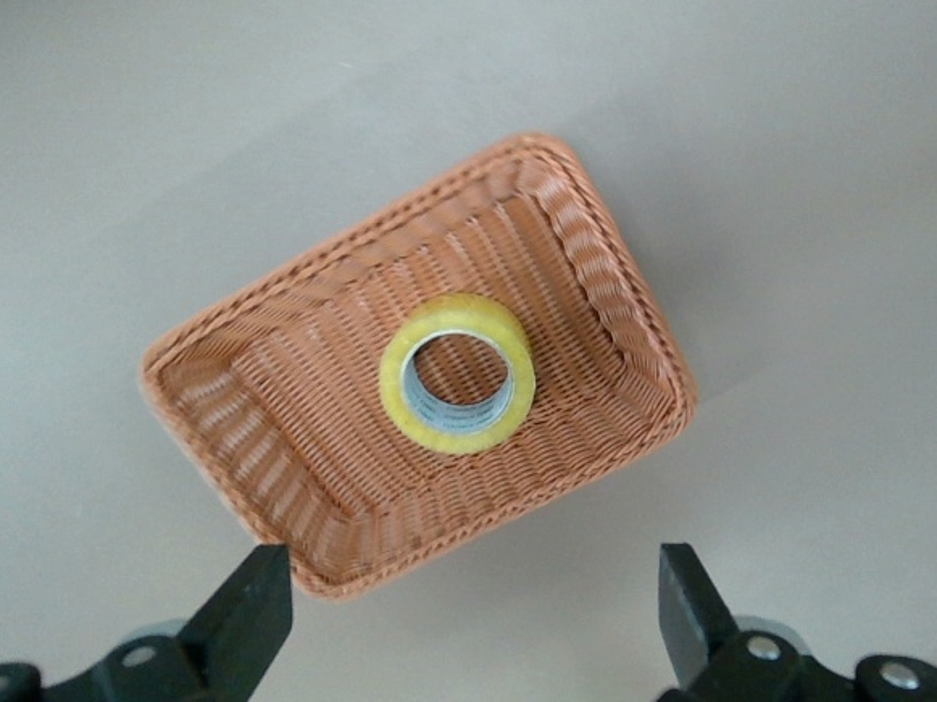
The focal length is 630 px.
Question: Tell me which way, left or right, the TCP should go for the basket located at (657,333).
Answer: right

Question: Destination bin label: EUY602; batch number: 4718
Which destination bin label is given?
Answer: EUY602

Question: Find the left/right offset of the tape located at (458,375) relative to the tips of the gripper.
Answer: 3.6 cm to the left

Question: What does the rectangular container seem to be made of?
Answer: Woven wicker or rattan-like strands

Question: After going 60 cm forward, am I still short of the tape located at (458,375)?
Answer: no

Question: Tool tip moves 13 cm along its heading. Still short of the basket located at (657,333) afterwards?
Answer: yes

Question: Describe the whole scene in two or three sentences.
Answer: A brownish-orange woven basket sits at an angle on a plain light grey surface, with a single roll of yellowish tape lying inside it. Two black gripper fingers reach in from the bottom corners of the view.

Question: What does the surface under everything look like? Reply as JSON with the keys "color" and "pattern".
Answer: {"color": "light grey", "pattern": "plain"}

